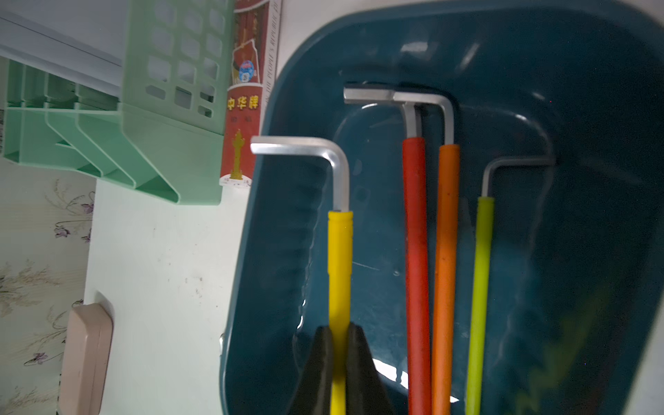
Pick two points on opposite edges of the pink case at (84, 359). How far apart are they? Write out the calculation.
Real size ≈ 6.5 cm
Opposite edges: (63, 357), (107, 362)
Size in pixels = √((107 - 63)² + (362 - 357)²) = 44 px
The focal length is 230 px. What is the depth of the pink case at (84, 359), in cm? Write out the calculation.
Distance from the camera = focal length · real size / size in pixels = 230 · 6.5 / 44 = 34.0 cm
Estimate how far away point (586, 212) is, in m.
0.102
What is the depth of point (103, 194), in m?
0.369
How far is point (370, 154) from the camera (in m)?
0.170
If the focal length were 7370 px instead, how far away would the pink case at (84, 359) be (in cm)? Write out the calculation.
Distance from the camera = focal length · real size / size in pixels = 7370 · 6.5 / 44 = 1088.8 cm
